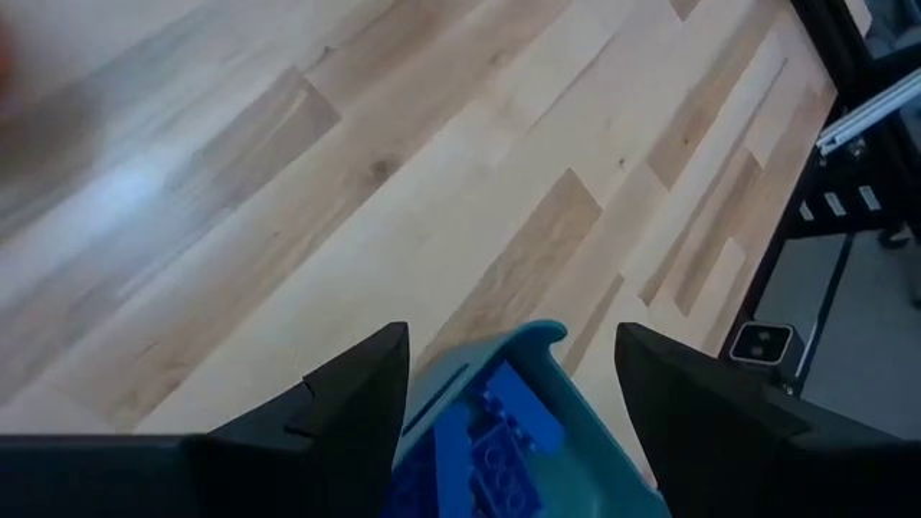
Checking alignment with the blue block at <513, 402>: does the arm go left or right?
Answer:
right
How far should the fingers shift up or down, in the wrist frame, to be in line with the blue block at <513, 402>? Answer in mm. Just the number. Use signs: + is down.
Answer:
113
The blue block at <513, 402> — how far ahead of the fingertips along the approach axis? Answer in mm. Just the number.
Answer:
130
